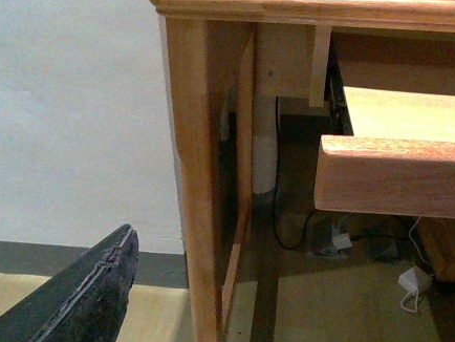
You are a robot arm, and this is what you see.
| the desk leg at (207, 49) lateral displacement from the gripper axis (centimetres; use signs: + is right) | -6.1 |
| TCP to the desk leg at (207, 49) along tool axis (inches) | 11.5 |
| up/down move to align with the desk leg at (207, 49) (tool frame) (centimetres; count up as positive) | -3.5 |
